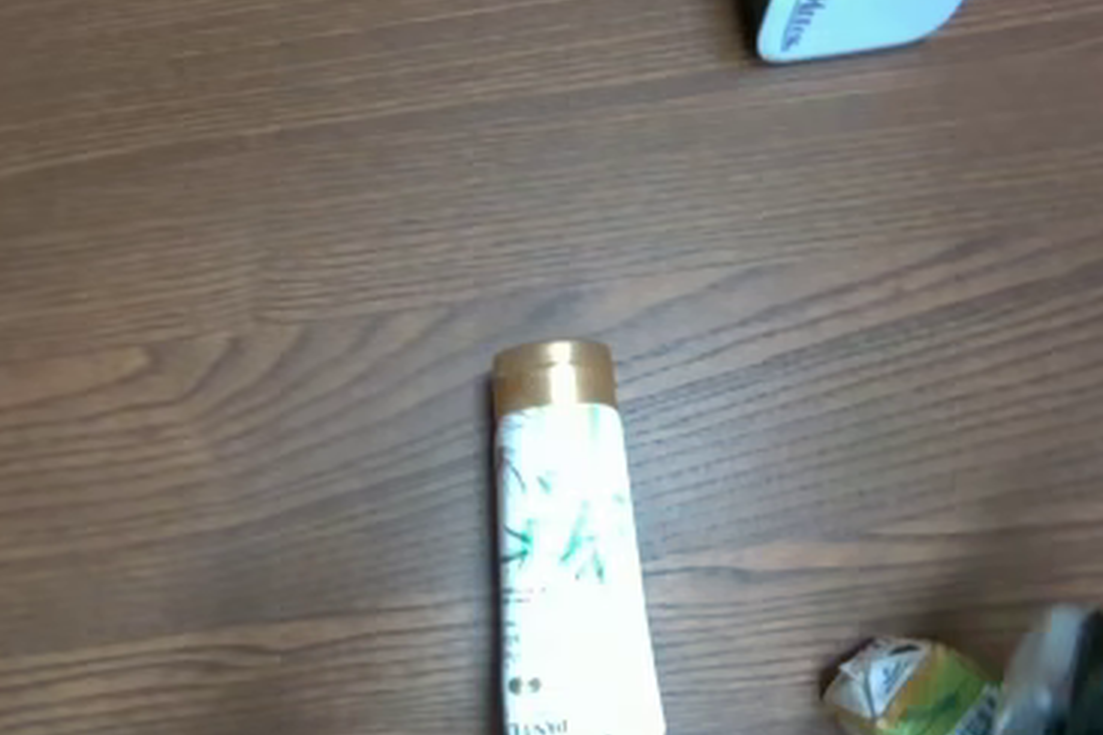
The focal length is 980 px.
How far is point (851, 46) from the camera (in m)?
0.428
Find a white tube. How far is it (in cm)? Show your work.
Location: (577, 652)
Edge pixels: (504, 628), (646, 619)
Apparent span = sqrt((646 - 504)**2 + (628 - 619)**2) = 142 px
True span ~ 5.3 cm
Distance = focal length * true span / apparent span = 980 * 5.3 / 142 = 36.6 cm
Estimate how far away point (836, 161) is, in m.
0.429
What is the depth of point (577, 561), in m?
0.360
